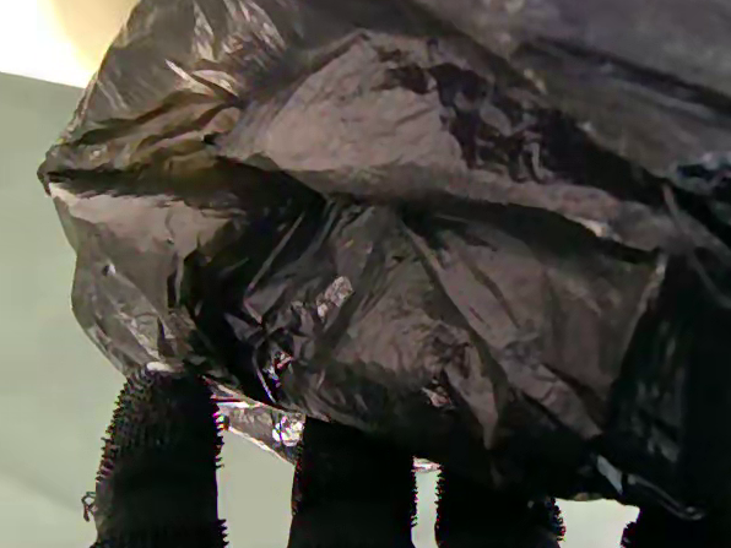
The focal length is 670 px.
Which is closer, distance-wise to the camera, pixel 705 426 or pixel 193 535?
pixel 705 426

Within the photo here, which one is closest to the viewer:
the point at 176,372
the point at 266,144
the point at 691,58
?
the point at 691,58

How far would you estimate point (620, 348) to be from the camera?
0.076 m

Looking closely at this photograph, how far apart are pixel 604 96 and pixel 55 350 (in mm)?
530

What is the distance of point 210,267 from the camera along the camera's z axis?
0.107 meters

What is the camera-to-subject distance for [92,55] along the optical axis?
548 millimetres

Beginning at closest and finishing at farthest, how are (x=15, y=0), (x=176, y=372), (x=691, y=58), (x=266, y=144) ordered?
1. (x=691, y=58)
2. (x=266, y=144)
3. (x=176, y=372)
4. (x=15, y=0)

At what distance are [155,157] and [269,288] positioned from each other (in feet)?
0.088

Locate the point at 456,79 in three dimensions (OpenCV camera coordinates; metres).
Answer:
(0.011, -0.024, 0.081)

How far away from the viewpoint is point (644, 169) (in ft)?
0.240

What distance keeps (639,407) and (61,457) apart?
1.765 ft

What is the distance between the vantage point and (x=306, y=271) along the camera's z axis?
0.323 ft

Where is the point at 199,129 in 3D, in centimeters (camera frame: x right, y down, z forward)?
(-2.3, -2.1, 10.2)

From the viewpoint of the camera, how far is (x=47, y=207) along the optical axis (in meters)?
0.532

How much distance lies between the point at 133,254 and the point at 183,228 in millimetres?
12

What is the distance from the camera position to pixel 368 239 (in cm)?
9.2

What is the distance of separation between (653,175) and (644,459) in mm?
35

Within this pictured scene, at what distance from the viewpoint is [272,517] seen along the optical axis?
629mm

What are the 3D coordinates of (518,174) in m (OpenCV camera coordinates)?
(0.019, -0.012, 0.079)

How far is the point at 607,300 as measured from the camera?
76mm

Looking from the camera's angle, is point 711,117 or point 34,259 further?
point 34,259

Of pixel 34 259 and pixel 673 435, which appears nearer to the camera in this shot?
pixel 673 435
